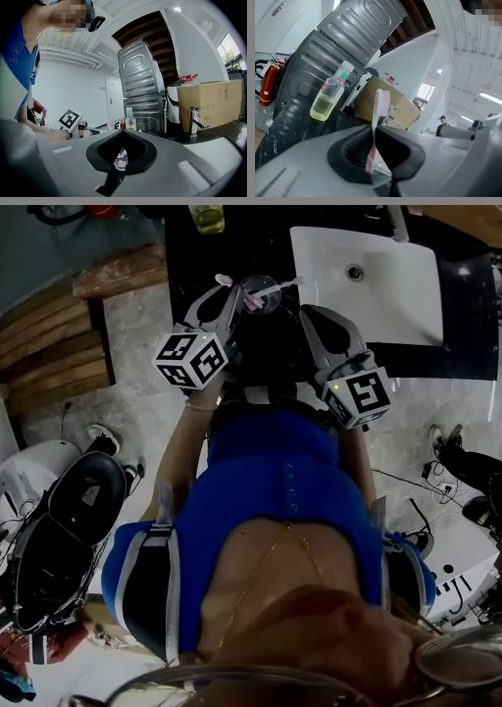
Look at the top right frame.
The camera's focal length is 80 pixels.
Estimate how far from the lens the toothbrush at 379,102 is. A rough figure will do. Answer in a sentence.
Its depth is about 103 millimetres.
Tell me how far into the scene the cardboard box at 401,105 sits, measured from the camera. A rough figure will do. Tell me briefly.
About 615 millimetres.
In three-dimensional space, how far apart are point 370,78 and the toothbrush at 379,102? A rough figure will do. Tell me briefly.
Looks like 896 millimetres.
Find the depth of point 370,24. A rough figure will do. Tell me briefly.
About 447 millimetres from the camera.
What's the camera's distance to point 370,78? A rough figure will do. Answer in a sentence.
I'd say 954 millimetres.
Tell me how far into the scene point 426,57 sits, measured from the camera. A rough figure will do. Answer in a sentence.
It's roughly 1159 millimetres from the lens.
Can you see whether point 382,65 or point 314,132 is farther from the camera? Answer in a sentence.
Point 382,65 is further away.
